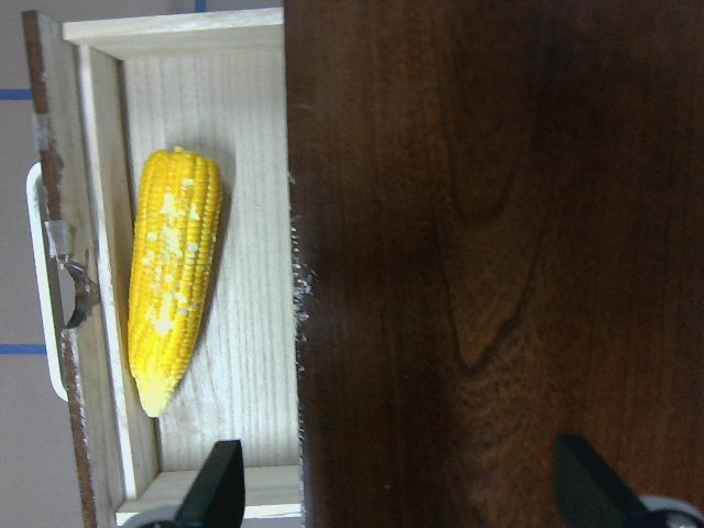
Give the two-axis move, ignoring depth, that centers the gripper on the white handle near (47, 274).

217 millimeters to the left and 32 millimeters up, roughly.

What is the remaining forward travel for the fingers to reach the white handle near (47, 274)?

About 179 millimeters along the axis.

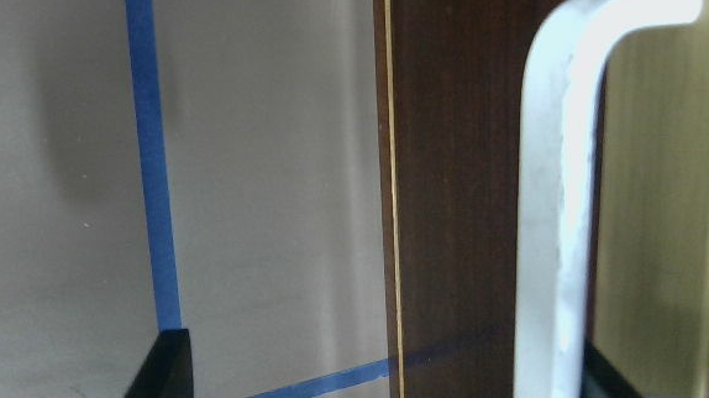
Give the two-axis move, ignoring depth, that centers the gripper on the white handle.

42 millimeters to the right and 81 millimeters up, roughly.

